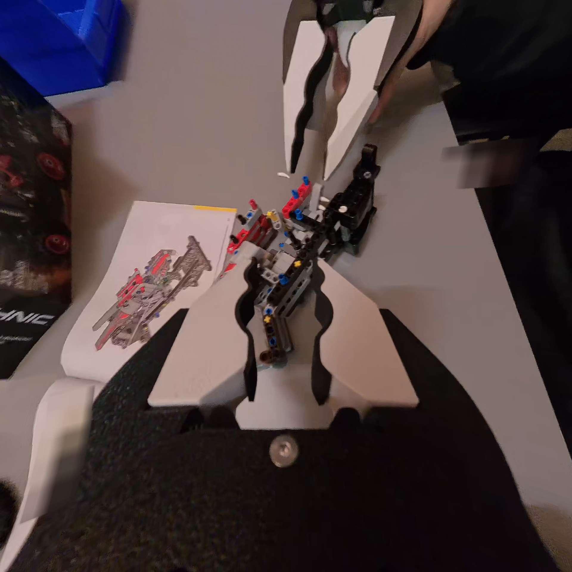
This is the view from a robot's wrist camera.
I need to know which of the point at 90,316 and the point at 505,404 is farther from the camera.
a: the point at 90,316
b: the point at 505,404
a: the point at 90,316
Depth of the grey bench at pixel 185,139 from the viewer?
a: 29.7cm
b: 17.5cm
a: 29.7cm
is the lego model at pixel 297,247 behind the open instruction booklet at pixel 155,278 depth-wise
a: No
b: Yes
a: No
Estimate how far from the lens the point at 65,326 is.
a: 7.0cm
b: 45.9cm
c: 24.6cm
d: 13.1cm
c: 24.6cm
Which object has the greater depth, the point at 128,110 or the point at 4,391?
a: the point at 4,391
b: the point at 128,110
b: the point at 128,110
